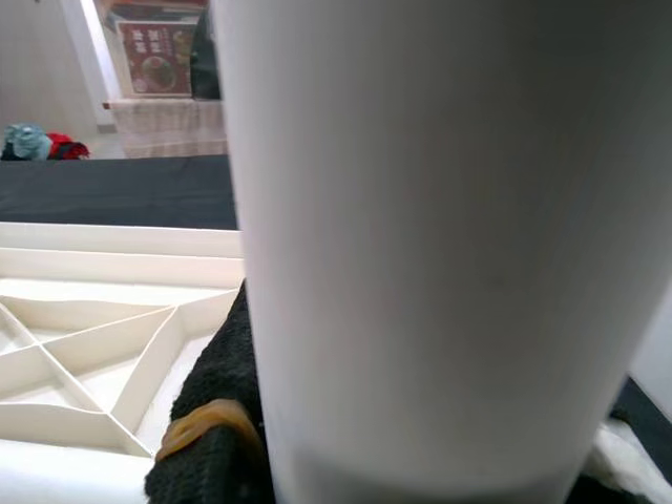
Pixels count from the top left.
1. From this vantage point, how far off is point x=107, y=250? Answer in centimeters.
Roughly 36.3 centimeters from the viewpoint.
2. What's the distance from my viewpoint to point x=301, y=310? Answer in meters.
Depth: 0.058 meters.
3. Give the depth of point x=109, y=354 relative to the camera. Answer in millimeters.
Approximately 277 millimeters.
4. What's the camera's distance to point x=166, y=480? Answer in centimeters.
Around 6.0 centimeters.
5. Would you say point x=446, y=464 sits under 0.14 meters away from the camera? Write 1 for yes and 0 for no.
1
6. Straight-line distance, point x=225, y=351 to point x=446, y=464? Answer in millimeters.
Roughly 40 millimeters in a straight line.
